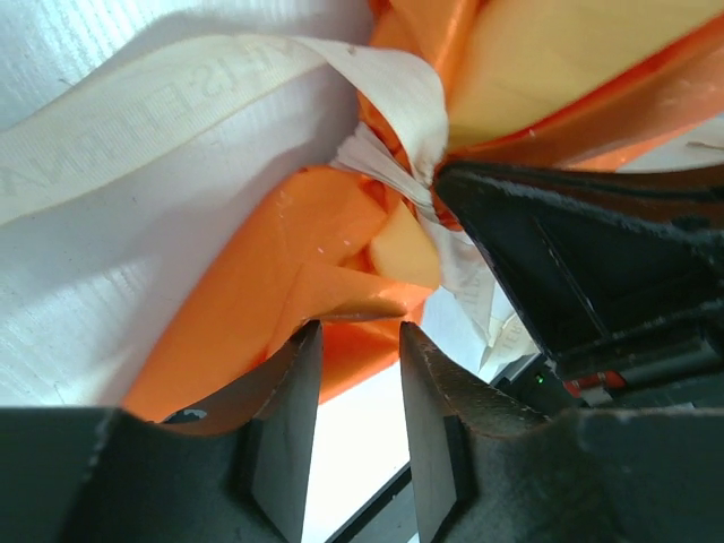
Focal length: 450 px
<question>How far is it from the spot at pixel (537, 250) over to the spot at pixel (143, 284) in inches?</question>
<answer>5.5</answer>
<question>If I'm looking through this camera, how far away is the spot at pixel (613, 284) in inches?</question>
<answer>5.6</answer>
<question>what depth is the spot at pixel (18, 267) at
Give it in inches.</question>
<answer>5.0</answer>
<question>Are the camera and the spot at pixel (143, 284) separated by more than 10 inches?</question>
<answer>no</answer>
